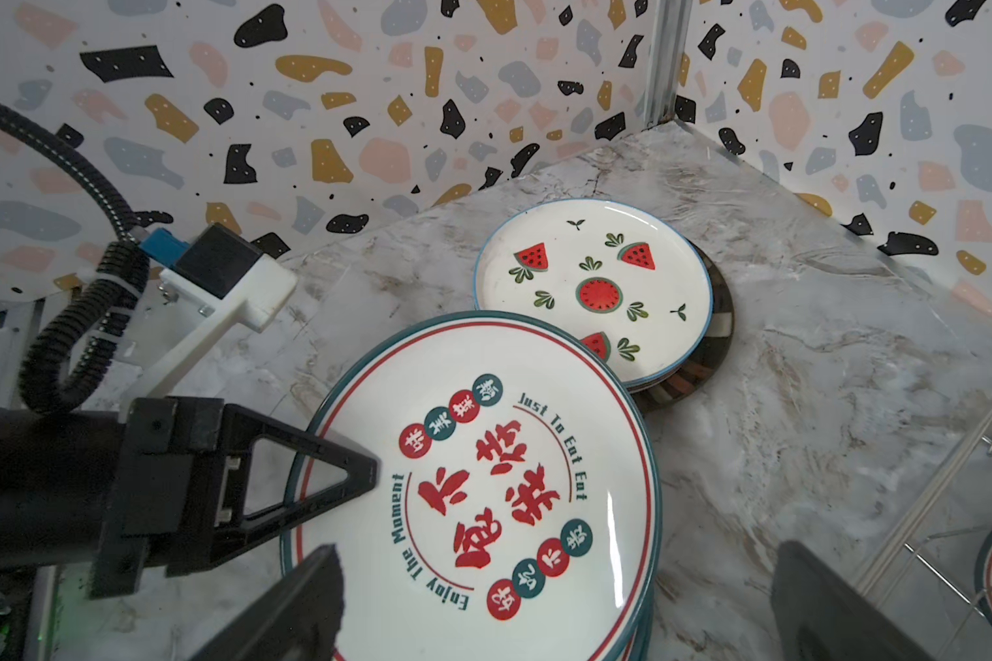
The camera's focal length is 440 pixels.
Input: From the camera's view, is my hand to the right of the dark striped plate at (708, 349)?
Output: No.
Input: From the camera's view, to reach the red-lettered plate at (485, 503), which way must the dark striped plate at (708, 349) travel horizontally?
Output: left
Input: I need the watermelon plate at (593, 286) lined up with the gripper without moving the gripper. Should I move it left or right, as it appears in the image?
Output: left
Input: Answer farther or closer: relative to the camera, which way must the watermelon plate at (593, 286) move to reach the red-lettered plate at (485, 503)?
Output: closer
